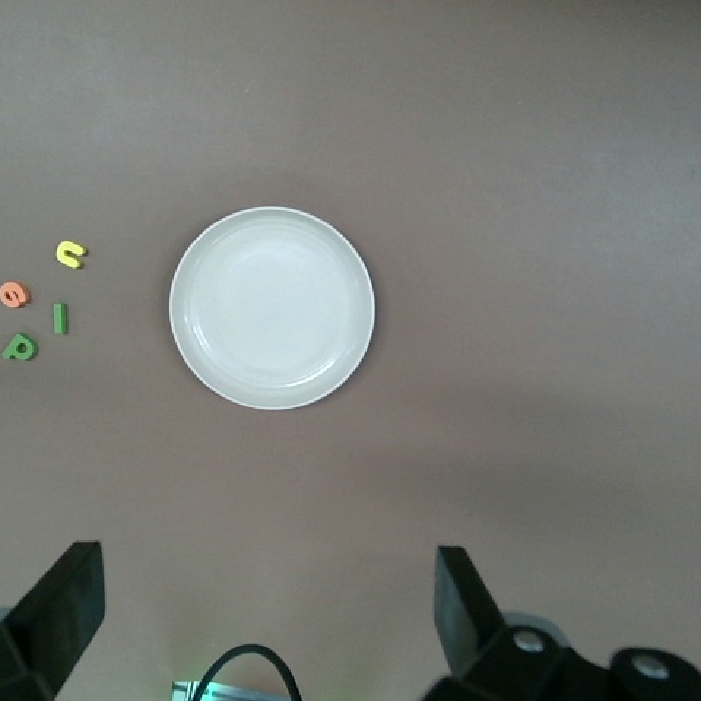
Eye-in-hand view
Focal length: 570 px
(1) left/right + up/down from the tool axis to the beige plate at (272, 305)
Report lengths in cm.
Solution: 2.5cm to the left / 5.9cm up
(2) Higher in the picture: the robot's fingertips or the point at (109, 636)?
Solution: the robot's fingertips
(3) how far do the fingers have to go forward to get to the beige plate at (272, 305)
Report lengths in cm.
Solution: 41.4cm
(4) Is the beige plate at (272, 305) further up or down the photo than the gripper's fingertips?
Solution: up
